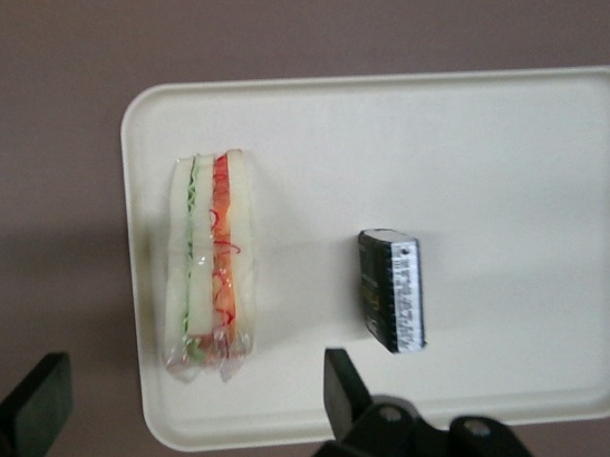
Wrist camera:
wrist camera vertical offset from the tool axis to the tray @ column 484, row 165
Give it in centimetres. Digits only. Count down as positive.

-6.1

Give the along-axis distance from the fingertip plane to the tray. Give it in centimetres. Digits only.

17.0

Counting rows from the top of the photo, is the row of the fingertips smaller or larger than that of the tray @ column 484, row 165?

larger

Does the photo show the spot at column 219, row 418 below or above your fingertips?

below

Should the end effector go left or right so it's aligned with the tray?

right

